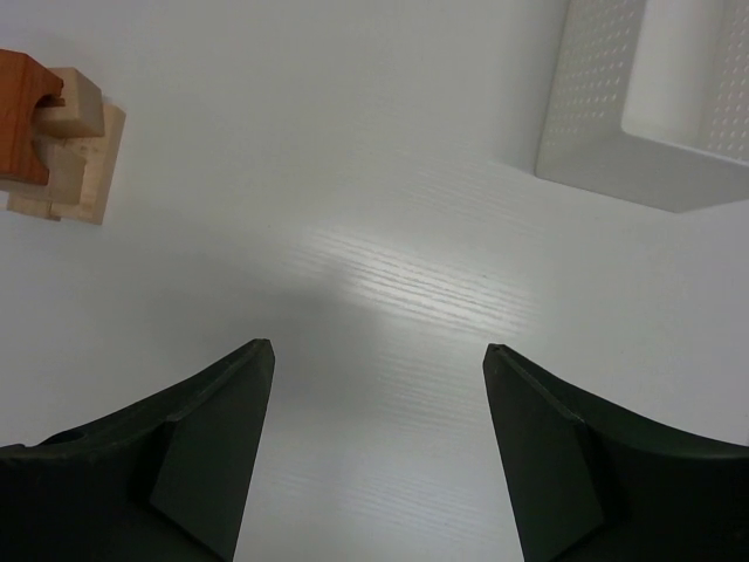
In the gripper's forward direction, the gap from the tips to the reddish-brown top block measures 14.5 cm.
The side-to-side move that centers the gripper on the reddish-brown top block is 17.2 cm left.
